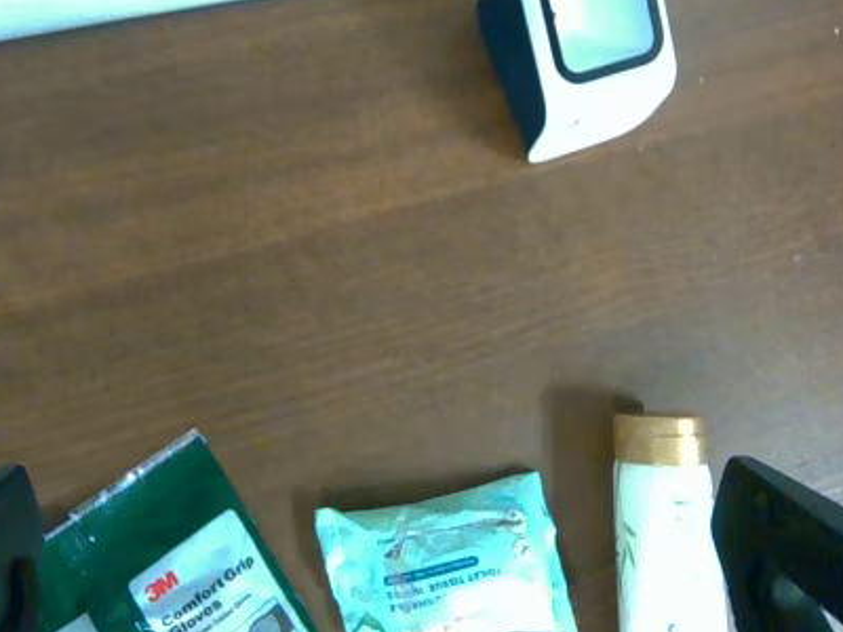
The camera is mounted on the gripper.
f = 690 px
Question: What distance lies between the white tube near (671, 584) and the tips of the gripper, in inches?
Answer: 13

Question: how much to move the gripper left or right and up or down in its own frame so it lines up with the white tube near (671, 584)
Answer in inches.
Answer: 6 right / 9 down

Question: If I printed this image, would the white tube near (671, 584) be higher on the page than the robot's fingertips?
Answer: no

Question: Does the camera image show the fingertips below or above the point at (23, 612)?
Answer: above

